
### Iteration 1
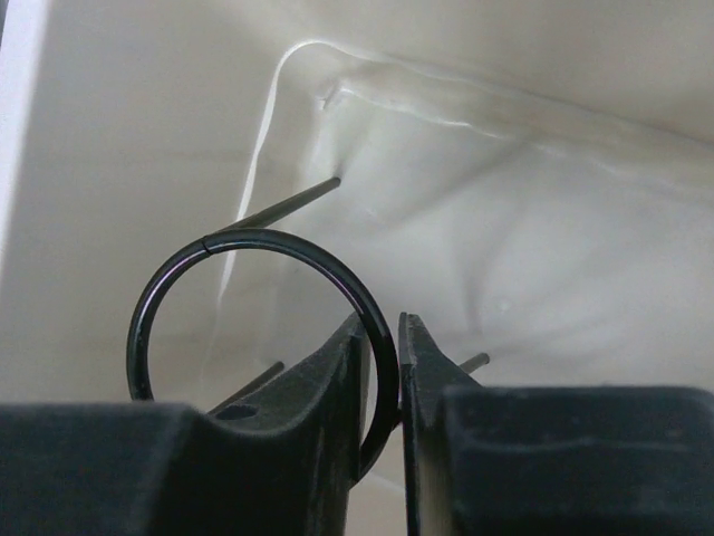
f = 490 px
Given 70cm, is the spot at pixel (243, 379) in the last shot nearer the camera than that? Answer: Yes

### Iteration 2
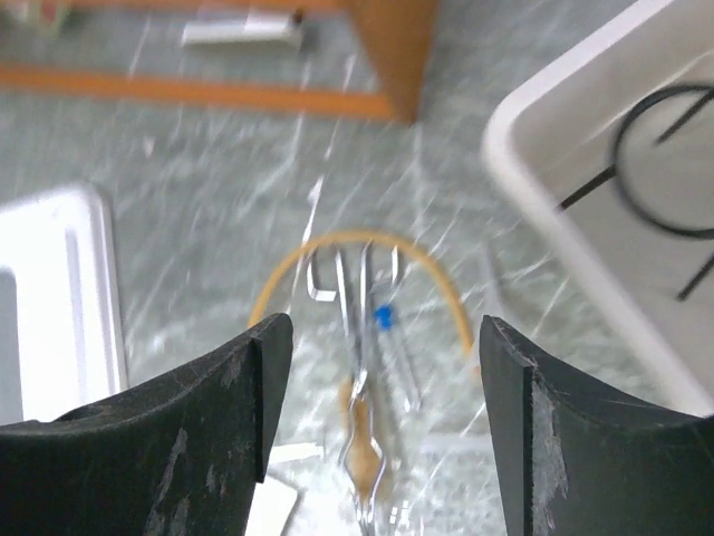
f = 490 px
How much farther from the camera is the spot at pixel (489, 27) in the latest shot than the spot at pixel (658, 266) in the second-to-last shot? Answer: 18.5cm

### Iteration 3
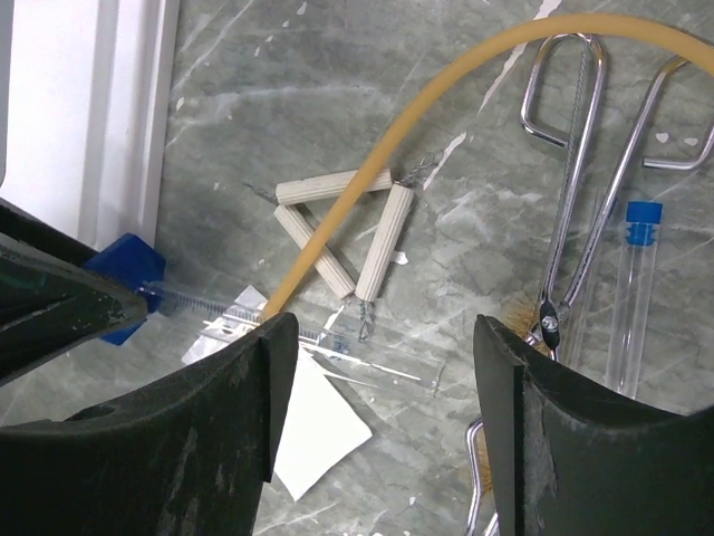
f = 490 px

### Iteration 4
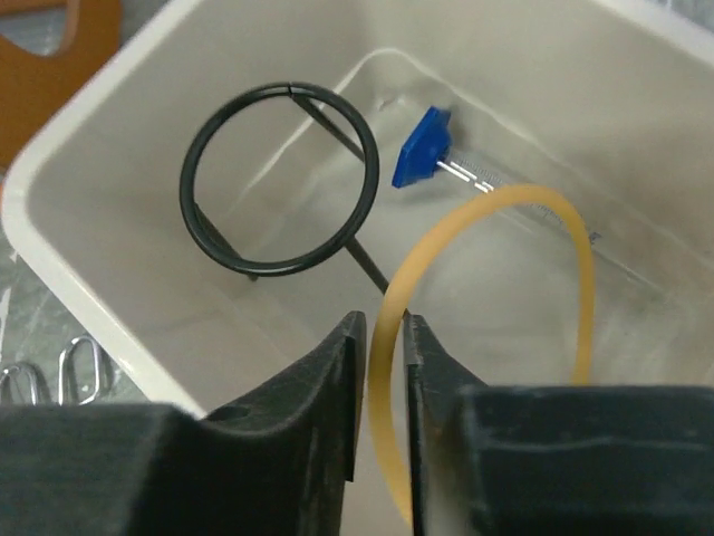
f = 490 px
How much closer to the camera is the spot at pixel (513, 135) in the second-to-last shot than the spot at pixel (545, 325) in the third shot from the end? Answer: 14.6cm
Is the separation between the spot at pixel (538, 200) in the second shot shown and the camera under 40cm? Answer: Yes

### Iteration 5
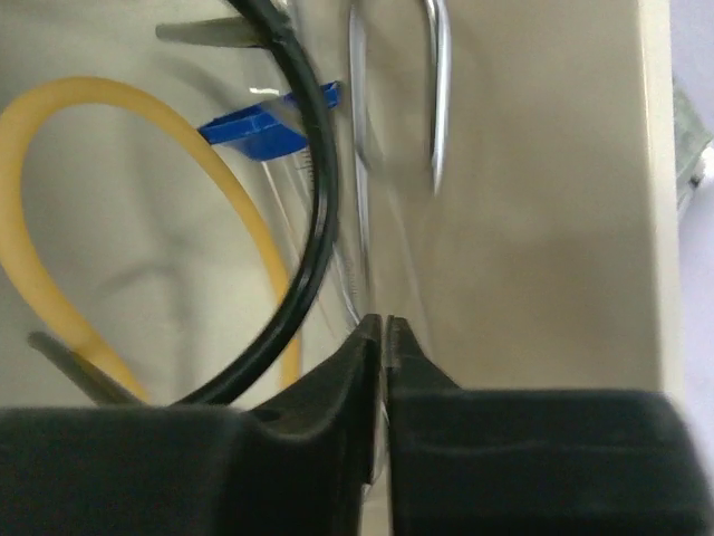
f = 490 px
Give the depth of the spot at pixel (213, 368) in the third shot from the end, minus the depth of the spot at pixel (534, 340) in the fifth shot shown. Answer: -4.5cm
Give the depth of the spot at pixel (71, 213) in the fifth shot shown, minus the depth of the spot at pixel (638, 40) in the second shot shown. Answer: -5.7cm
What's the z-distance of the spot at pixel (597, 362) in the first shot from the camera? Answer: 22.7cm
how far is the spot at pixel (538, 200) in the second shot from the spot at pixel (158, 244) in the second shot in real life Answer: 35.4cm
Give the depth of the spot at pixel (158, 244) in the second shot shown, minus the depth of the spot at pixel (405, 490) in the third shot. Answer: 22.2cm
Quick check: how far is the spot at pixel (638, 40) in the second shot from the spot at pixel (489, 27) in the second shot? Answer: 18.4cm
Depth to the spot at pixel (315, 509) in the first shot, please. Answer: 6.7cm
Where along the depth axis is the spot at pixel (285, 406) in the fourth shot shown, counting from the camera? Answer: 8.1cm
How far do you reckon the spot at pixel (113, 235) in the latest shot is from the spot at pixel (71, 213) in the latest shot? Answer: 1.5cm
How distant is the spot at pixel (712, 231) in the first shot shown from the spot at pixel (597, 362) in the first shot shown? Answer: 8.0cm
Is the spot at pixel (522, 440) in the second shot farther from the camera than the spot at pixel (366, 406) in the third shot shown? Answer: No
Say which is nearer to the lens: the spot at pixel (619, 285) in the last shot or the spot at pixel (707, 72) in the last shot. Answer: The spot at pixel (619, 285) in the last shot
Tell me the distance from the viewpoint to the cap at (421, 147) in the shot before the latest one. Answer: 27.5cm
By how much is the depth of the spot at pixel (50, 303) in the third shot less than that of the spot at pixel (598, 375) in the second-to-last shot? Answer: 5.9cm
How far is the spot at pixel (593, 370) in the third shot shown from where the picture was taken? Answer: 19.9cm
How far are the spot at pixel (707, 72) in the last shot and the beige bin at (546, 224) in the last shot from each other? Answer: 28.2cm
